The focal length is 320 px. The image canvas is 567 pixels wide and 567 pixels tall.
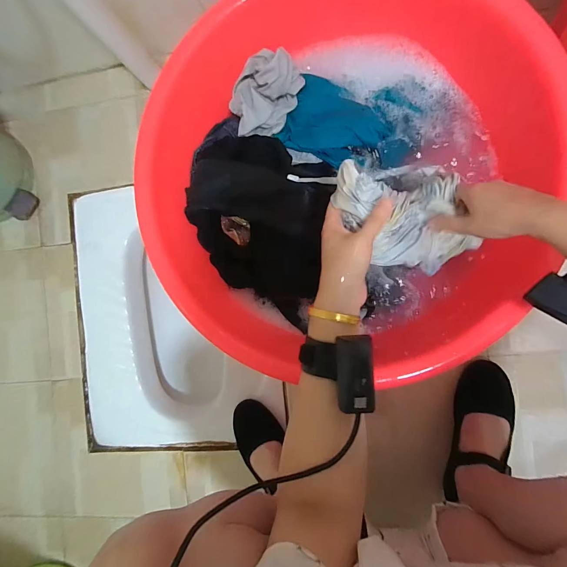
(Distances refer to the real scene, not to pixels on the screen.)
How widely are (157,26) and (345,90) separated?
36.8 centimetres

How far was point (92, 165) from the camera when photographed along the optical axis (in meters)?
0.731

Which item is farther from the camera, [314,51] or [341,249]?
[314,51]

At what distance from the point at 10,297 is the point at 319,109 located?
2.676ft

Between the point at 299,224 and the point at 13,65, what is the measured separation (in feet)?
2.365

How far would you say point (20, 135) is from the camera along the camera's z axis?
0.751 metres

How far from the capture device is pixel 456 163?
1.757 feet

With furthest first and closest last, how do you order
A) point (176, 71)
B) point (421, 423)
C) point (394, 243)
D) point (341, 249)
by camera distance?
point (421, 423) > point (176, 71) > point (394, 243) > point (341, 249)

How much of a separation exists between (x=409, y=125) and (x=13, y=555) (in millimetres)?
1241

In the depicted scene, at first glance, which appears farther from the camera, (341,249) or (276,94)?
(276,94)

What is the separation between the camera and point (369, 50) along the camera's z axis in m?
0.557

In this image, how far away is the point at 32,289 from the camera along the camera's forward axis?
756mm

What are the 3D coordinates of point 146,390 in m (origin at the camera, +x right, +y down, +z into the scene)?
(-0.302, 0.236, 0.716)

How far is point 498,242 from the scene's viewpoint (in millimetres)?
486

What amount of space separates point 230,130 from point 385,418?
59.5cm

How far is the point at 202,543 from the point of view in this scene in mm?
272

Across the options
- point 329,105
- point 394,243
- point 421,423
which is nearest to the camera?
point 394,243

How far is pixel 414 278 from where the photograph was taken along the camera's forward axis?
1.791 ft

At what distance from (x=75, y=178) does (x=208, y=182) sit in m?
0.438

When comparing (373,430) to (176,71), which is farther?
(373,430)

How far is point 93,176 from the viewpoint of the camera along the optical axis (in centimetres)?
73.8

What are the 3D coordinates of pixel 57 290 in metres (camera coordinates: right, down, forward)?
(-0.517, 0.016, 0.743)

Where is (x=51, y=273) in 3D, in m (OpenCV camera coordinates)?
(-0.533, -0.023, 0.745)
